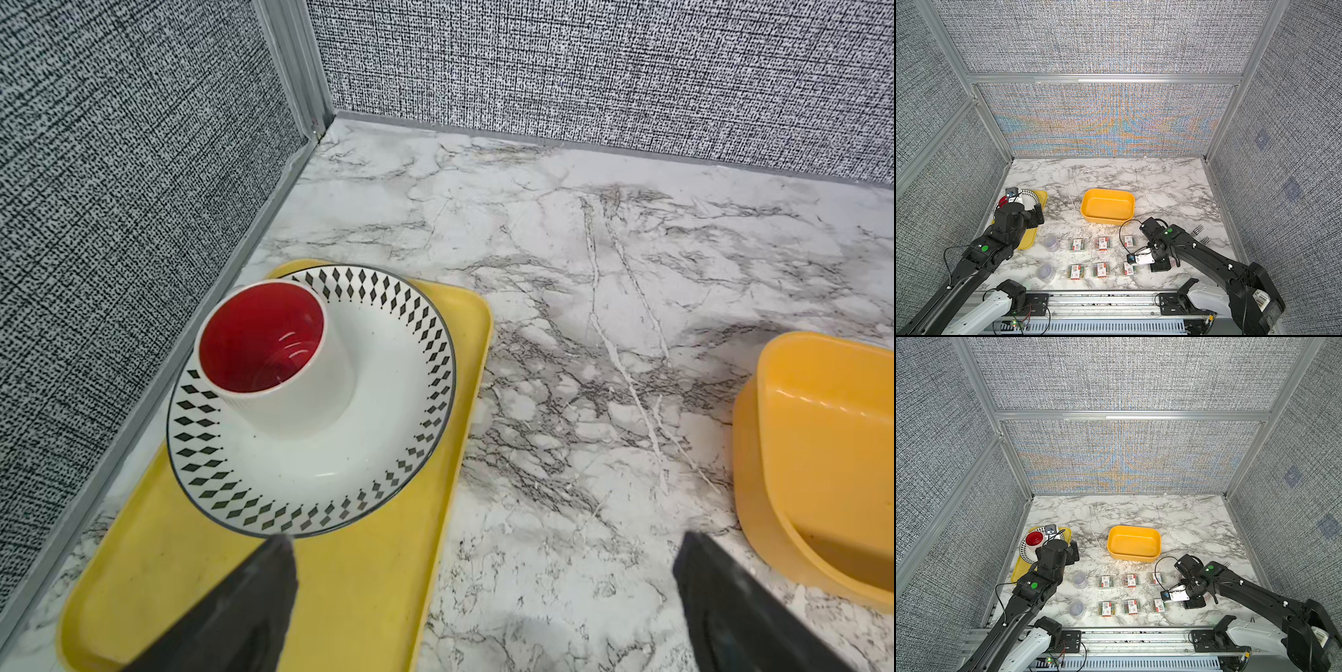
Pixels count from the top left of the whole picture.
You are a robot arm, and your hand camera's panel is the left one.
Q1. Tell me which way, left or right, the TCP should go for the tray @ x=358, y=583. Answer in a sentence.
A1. With the gripper as reference, the tray @ x=358, y=583 sits to the left.

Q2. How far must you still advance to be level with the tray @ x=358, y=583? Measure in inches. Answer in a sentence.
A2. The fingertips would draw level with the tray @ x=358, y=583 after a forward move of 4.2 in.

